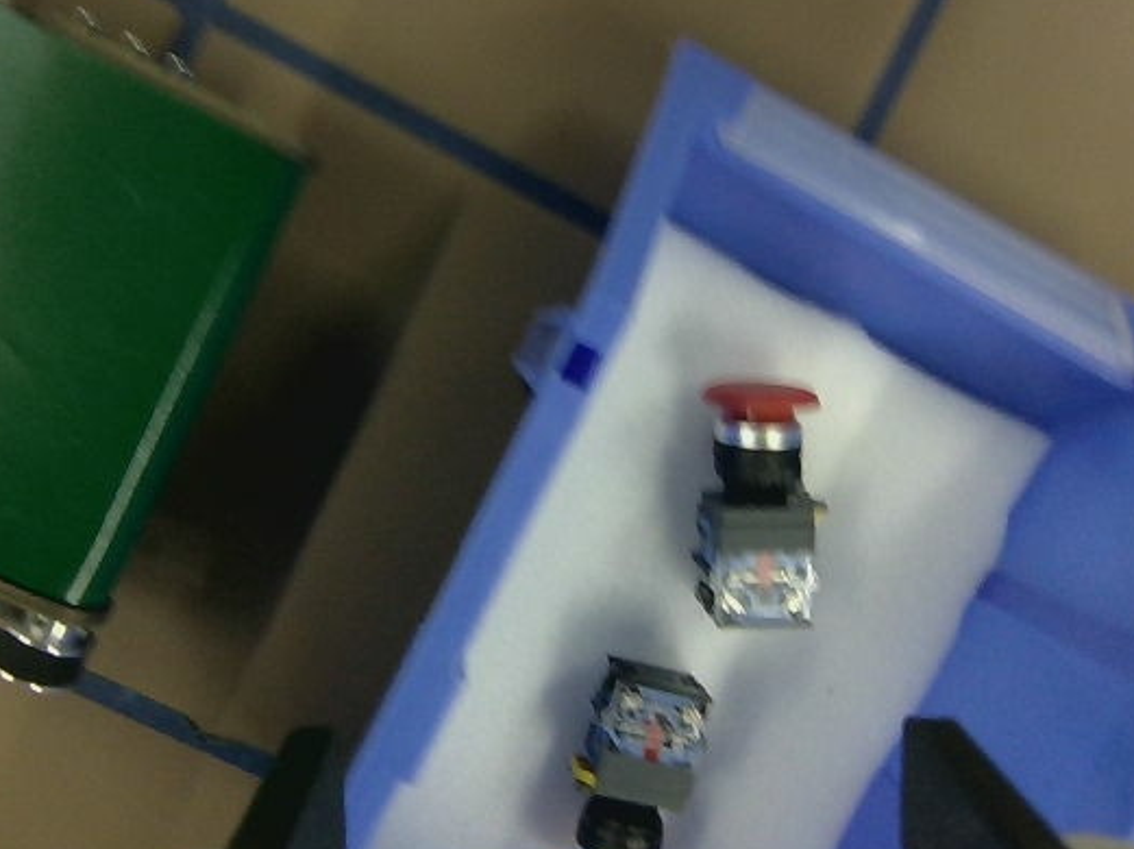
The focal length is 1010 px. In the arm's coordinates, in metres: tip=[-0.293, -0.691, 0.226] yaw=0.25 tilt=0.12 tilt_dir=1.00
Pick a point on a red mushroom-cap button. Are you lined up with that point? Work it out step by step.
Red mushroom-cap button: at (743, 399)
Going straight down, the gripper lands at: (529, 538)
Gap right in the picture ≈ 0.070 m
Gap up in the picture ≈ 0.051 m
Picture right, in the arm's axes = (cos(yaw), sin(yaw)) = (cos(0.25), sin(0.25)) = (0.969, 0.247)
Picture up, in the arm's axes = (-sin(yaw), cos(yaw)) = (-0.247, 0.969)
Move = gap right * picture right + gap up * picture up = 0.070 * (0.969, 0.247) + 0.051 * (-0.247, 0.969) = (0.055, 0.067) m
Target = tip + move = (-0.293, -0.691) + (0.055, 0.067) = (-0.238, -0.624) m
Distance to move = sqrt(0.055^2 + 0.067^2) = 0.087 m
Lined up (within 0.02 m)? 0.087 >= 0.02, so no
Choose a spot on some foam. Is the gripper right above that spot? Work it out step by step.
Foam: at (921, 469)
Going straight down, the gripper lands at: (529, 538)
Gap right in the picture ≈ 0.149 m
Gap up in the picture ≈ 0.022 m
Picture right, in the arm's axes = (cos(yaw), sin(yaw)) = (cos(0.25), sin(0.25)) = (0.969, 0.247)
Picture up, in the arm's axes = (-sin(yaw), cos(yaw)) = (-0.247, 0.969)
Move = gap right * picture right + gap up * picture up = 0.149 * (0.969, 0.247) + 0.022 * (-0.247, 0.969) = (0.139, 0.058) m
Target = tip + move = (-0.293, -0.691) + (0.139, 0.058) = (-0.154, -0.633) m
Distance to move = sqrt(0.139^2 + 0.058^2) = 0.151 m
Lined up (within 0.02 m)? 0.151 >= 0.02, so no
